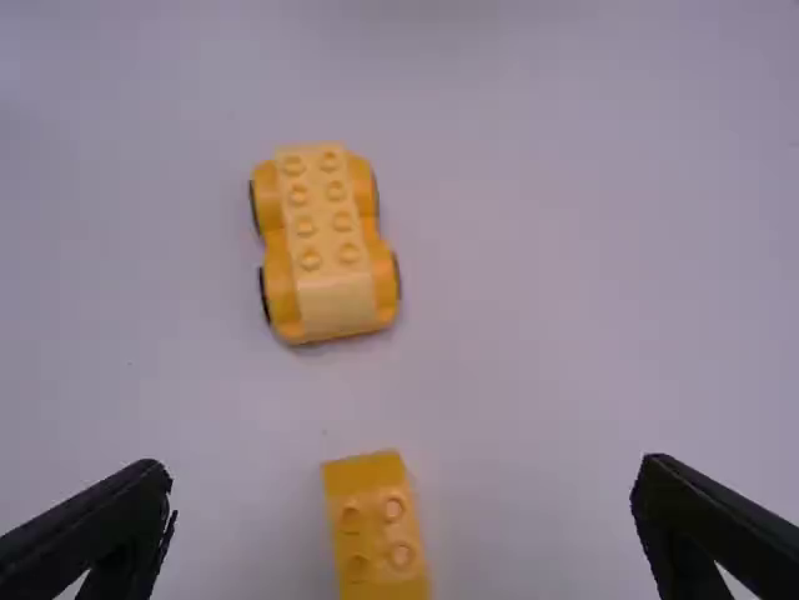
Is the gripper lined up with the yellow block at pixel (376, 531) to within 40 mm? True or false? False.
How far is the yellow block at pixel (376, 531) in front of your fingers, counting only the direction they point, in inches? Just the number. 2.1
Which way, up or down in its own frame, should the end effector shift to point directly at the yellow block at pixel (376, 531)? down
